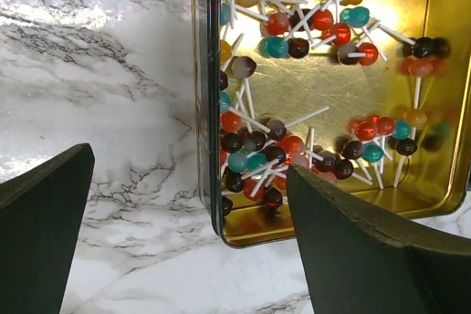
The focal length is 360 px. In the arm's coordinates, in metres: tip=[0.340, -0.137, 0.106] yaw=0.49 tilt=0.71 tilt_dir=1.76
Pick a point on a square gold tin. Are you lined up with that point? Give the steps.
Square gold tin: pixel (444, 88)
Going straight down, the gripper lands at: (157, 132)
Offset right in the image ≈ 0.195 m
Offset up in the image ≈ 0.025 m
Image right, in the arm's axes = (cos(yaw), sin(yaw)) = (cos(0.49), sin(0.49)) = (0.882, 0.471)
Image up, in the arm's axes = (-sin(yaw), cos(yaw)) = (-0.471, 0.882)
Move = offset right × image right + offset up × image up = 0.195 × (0.882, 0.471) + 0.025 × (-0.471, 0.882) = (0.160, 0.114) m
Target = tip + move = (0.340, -0.137) + (0.160, 0.114) = (0.500, -0.023) m
Distance to move = √(0.160² + 0.114²) = 0.196 m
Lined up (within 0.02 m)? 0.196 ≥ 0.02, so no
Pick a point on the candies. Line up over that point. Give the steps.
Candies: pixel (289, 43)
Going straight down, the gripper lands at: (157, 132)
Offset right in the image ≈ 0.083 m
Offset up in the image ≈ 0.056 m
Image right, in the arm's axes = (cos(yaw), sin(yaw)) = (cos(0.49), sin(0.49)) = (0.882, 0.471)
Image up, in the arm's axes = (-sin(yaw), cos(yaw)) = (-0.471, 0.882)
Move = offset right × image right + offset up × image up = 0.083 × (0.882, 0.471) + 0.056 × (-0.471, 0.882) = (0.047, 0.088) m
Target = tip + move = (0.340, -0.137) + (0.047, 0.088) = (0.387, -0.049) m
Distance to move = √(0.047² + 0.088²) = 0.100 m
Lined up to begin with (within 0.02 m)? 0.100 ≥ 0.02, so no
